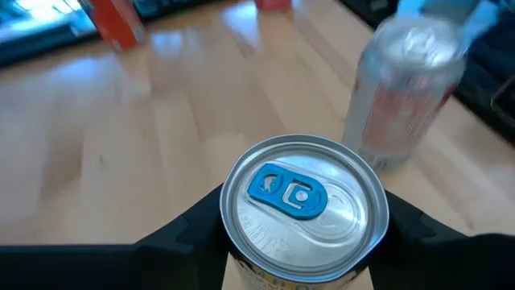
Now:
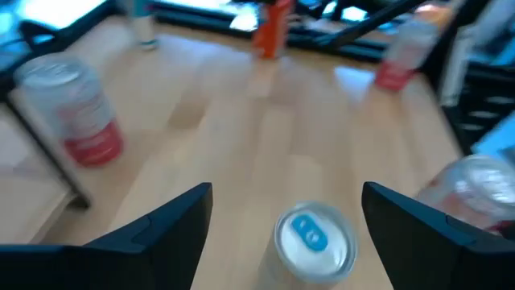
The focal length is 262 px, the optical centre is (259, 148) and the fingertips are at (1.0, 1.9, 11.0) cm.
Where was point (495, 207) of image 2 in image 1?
[434, 75]
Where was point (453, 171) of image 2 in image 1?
[369, 60]
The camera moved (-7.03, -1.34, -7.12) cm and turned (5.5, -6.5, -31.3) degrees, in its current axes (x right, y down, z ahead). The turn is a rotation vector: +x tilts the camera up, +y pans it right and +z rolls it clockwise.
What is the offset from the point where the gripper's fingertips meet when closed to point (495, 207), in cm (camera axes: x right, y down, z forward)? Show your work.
Same point in image 1: (434, 75)
Lens distortion: small
With the camera's turn undone = (434, 75) rotated by (-5.5, 6.5, 31.3) degrees = (486, 213)
Disparity in x = 486 − 495 = -9 px, too small to triangulate
Estimated depth ≈ 21.7 cm
Right of the camera ≈ 19.8 cm
Down from the camera ≈ 5.0 cm
From the fingertips = (right, down, depth) − fingertips = (19.8, 5.0, 21.7) − (1.0, 1.9, 11.0) = (18.8, 3.1, 10.7) cm
Between the fingers? no
